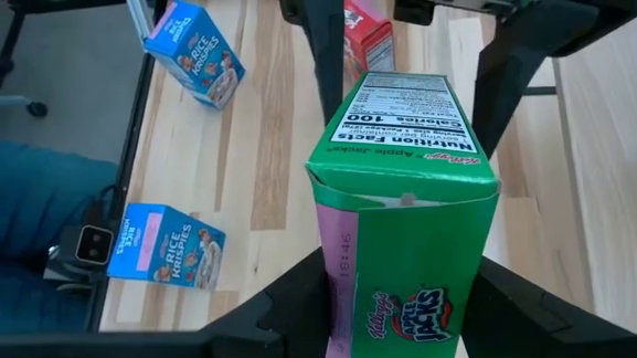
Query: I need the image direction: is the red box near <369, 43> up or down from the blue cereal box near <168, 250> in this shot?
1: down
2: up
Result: 2
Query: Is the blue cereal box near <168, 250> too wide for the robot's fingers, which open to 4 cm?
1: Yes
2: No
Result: 1
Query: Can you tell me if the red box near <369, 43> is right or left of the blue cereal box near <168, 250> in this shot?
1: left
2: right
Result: 2
